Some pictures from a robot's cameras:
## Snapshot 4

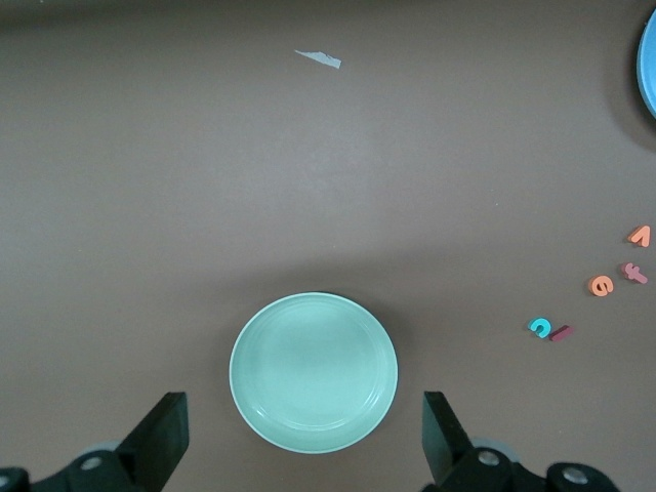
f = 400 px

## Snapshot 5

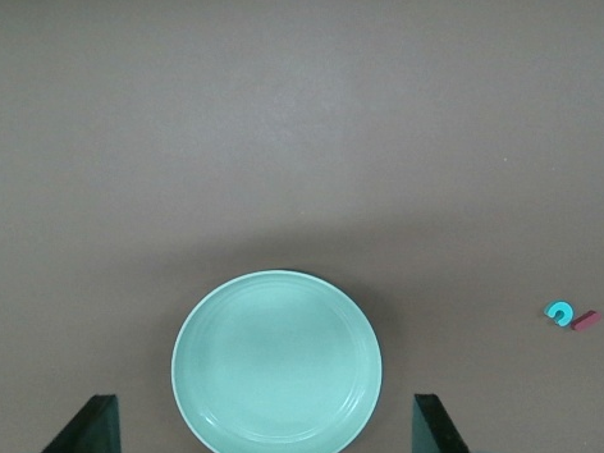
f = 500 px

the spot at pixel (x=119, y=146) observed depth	46 cm
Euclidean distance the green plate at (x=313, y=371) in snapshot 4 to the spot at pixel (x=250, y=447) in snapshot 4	13 cm
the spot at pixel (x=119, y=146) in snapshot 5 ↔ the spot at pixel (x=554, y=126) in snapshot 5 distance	41 cm
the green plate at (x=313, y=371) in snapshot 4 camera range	49 cm
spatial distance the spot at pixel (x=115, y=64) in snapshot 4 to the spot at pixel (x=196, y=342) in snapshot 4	34 cm
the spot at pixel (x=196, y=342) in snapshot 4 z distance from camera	49 cm
